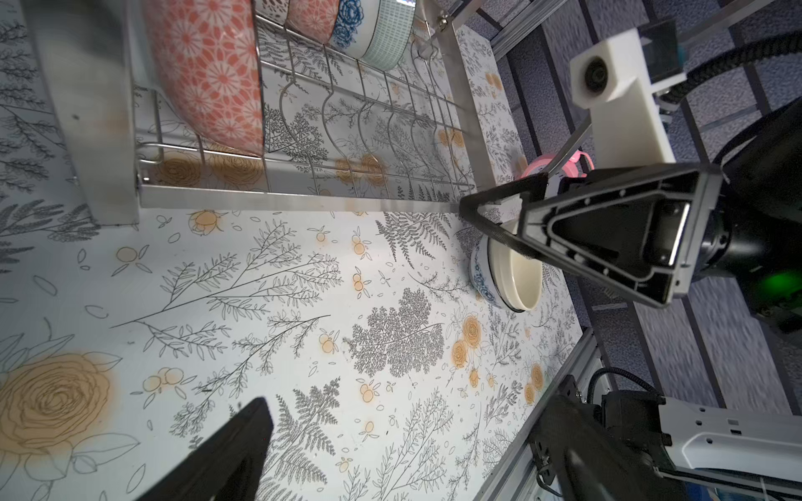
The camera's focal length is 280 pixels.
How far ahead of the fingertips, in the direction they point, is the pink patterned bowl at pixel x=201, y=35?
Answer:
8.8 centimeters
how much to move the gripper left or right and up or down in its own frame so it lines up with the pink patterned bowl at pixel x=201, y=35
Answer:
8.9 centimeters to the left, then 11.1 centimeters up
